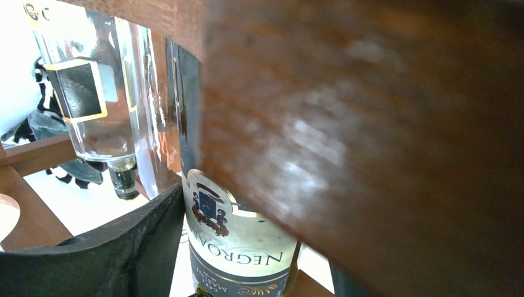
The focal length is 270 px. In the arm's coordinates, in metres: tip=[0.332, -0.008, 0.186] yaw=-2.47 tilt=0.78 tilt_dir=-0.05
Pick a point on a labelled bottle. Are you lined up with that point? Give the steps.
Labelled bottle: at (241, 247)
Spot straight below the gripper: (255, 187)
Error right in the image ~ 0.019 m, after correcting for the viewing angle (in raw pixels, the point is left of the landing spot)
Error up in the image ~ -0.008 m
Image right, in the arm's axes = (cos(yaw), sin(yaw)) = (cos(-2.47), sin(-2.47)) = (-0.783, -0.622)
Image up, in the arm's axes = (-sin(yaw), cos(yaw)) = (0.622, -0.783)
Move = error right * image right + error up * image up = 0.019 * (-0.783, -0.622) + (-0.008) * (0.622, -0.783) = (-0.020, -0.006) m
New position = tip + move = (0.332, -0.008) + (-0.020, -0.006) = (0.312, -0.014) m
Length of the move = sqrt((-0.020)**2 + (-0.006)**2) = 0.021 m
Lined up (within 0.02 m)? 0.021 >= 0.02, so no
